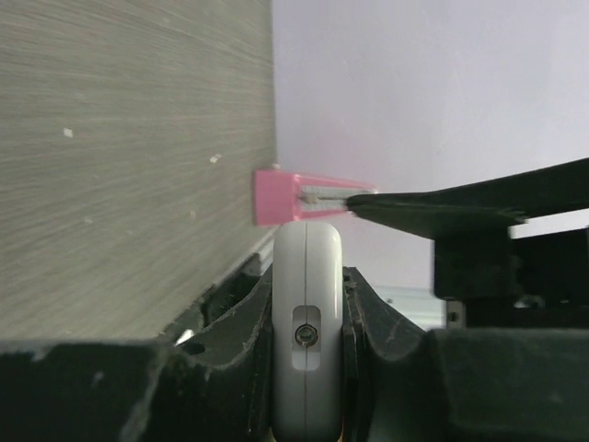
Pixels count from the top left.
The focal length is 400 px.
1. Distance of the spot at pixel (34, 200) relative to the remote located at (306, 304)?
Approximately 228 millimetres
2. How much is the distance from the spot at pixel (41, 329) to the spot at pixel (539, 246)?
Approximately 300 millimetres
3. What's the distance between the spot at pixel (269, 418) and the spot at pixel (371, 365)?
Approximately 40 millimetres
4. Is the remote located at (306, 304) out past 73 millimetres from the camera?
Yes
